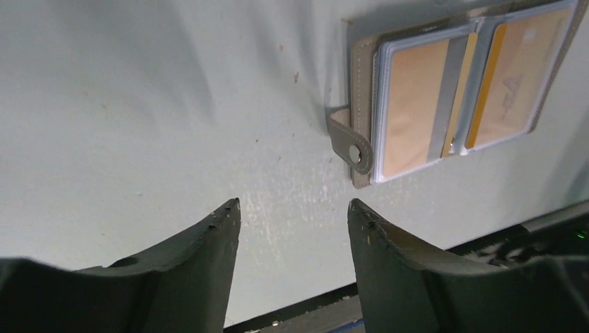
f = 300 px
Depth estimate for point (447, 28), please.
approx. 16.2 cm
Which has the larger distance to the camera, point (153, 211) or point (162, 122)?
point (153, 211)
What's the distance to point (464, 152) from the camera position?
approx. 21.7 cm
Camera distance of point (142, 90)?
approx. 14.0 cm
